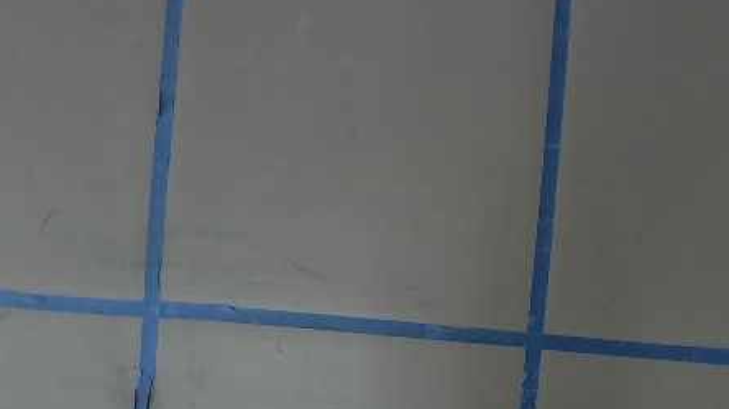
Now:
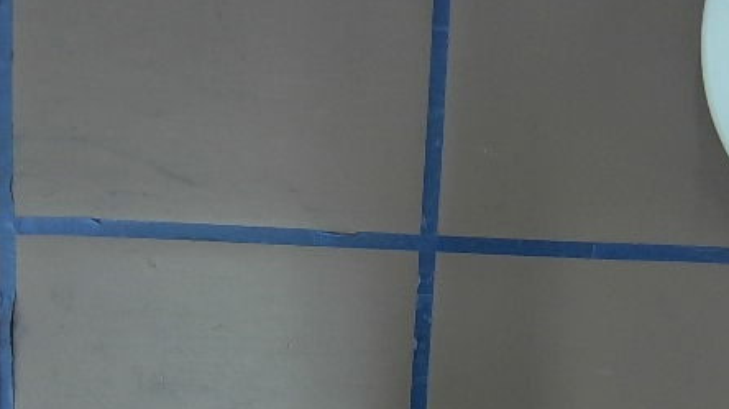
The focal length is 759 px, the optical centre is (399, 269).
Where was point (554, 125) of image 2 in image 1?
[656, 235]
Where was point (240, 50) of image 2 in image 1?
[369, 160]
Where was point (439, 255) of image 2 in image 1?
[544, 352]
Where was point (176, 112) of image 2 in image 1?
[309, 213]
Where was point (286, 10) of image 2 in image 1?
[412, 126]
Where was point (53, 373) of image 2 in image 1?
out of view
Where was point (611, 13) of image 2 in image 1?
[712, 135]
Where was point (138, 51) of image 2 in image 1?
[279, 159]
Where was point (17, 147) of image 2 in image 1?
[167, 239]
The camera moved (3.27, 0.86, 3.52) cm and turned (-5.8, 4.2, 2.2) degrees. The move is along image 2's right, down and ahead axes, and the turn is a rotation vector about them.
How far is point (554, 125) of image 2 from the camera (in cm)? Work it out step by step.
In image 1: (656, 235)
Lens distortion: small
Corrected for the turn = (656, 235) rotated by (5.8, -4.2, -2.2) degrees = (595, 150)
Parallax in x = 595 − 554 = 41 px
Pixels from centre = 595 − 399 = 196 px
Depth = (focal length × move right − pixels from centre × move ahead) ÷ parallax = (759 × 3.27 − 196 × 3.52) ÷ 41 = (2481.93 − 689.92) ÷ 41 = 1792.01 ÷ 41 = 43.7 cm
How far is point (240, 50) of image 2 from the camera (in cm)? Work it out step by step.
In image 1: (369, 160)
Lens distortion: small
Corrected for the turn = (369, 160) rotated by (5.8, -4.2, -2.2) degrees = (306, 82)
Parallax in x = 306 − 240 = 66 px
Pixels from centre = 306 − 399 = -93 px
Depth = (focal length × move right − pixels from centre × move ahead) ÷ parallax = (759 × 3.27 − (-93) × 3.52) ÷ 66 = (2481.93 − (-327.36)) ÷ 66 = 2809.29 ÷ 66 = 42.6 cm
